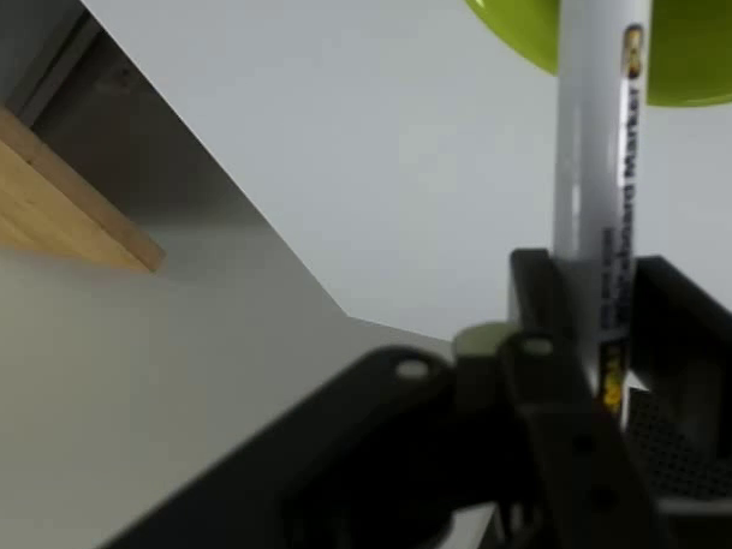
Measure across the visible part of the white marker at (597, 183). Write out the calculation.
Physical size ≈ 1.4 cm
Edges: (554, 181), (635, 185)
Size in the image = √((635 − 554)² + (185 − 181)²) = 81 px
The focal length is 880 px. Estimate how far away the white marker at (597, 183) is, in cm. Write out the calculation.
Depth = focal length × physical size ÷ size in the image = 880 × 1.4 ÷ 81 = 15.2 cm
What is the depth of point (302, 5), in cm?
39.6
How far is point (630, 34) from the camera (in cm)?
14.7
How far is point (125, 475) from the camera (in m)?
0.982
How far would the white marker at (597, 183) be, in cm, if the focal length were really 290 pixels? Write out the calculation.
Depth = focal length × physical size ÷ size in the image = 290 × 1.4 ÷ 81 = 5.0 cm
